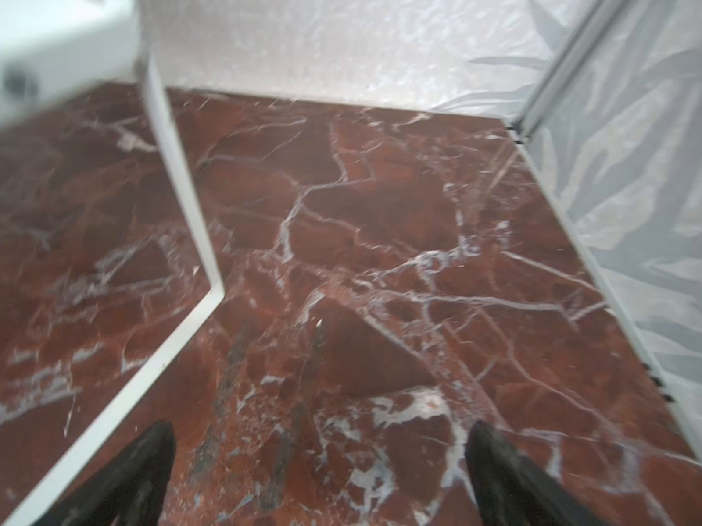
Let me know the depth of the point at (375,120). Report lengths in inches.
14.1 in.
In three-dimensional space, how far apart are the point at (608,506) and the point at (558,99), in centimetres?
42.1 cm.
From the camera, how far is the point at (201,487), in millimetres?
150 mm.
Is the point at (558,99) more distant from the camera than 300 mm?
Yes.
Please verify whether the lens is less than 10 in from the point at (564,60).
No.
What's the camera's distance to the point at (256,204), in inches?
10.2 in.
